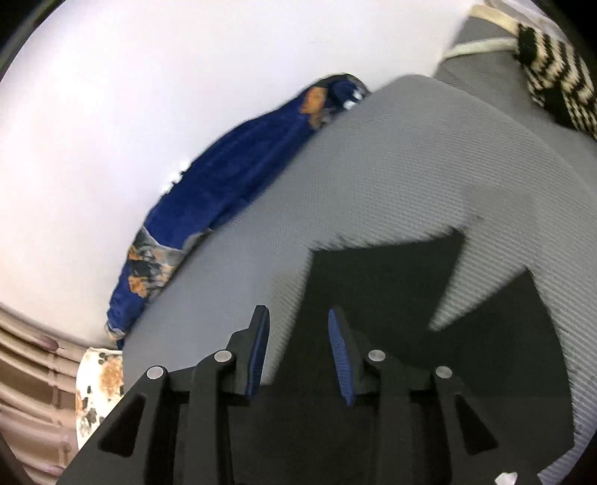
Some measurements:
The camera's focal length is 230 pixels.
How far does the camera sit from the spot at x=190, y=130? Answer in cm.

It's roughly 34.9 cm from the lens.

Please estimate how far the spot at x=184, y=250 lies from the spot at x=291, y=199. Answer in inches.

Estimated: 9.7 in.

